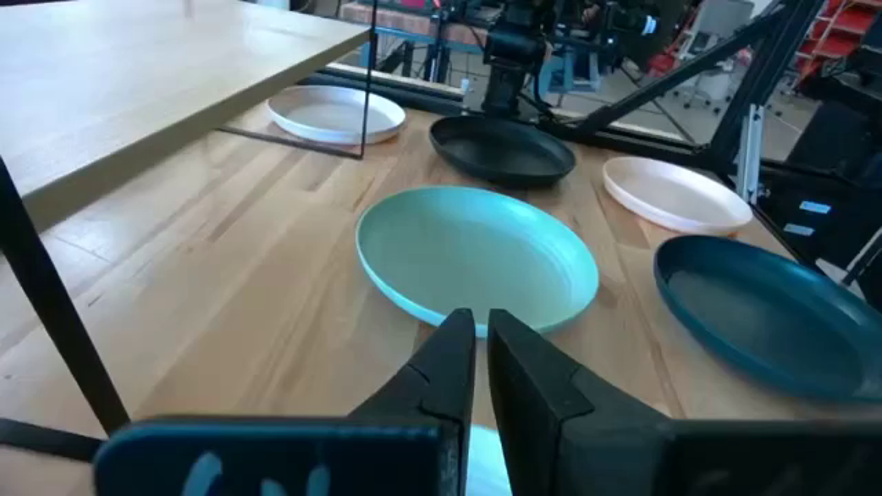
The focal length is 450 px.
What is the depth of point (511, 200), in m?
0.44
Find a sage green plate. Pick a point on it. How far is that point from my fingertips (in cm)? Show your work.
Where the fingertips would meet: at (485, 329), depth ≈ 11.0 cm
Sage green plate: at (460, 248), depth ≈ 39.7 cm
Forward = object depth - fingertip depth = 39.7 - 11.0 = 28.7 cm
Right of the fingertips ≈ 0.5 cm
Down from the fingertips ≈ -2.2 cm
Total distance = sqrt(forward^2 + right^2 + down^2) = sqrt(28.7^2 + 0.5^2 + (-2.2)^2) = 28.8 cm
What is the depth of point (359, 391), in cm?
26.6
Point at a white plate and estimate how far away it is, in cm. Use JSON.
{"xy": [678, 199], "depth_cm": 59.5}
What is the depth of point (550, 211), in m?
0.51
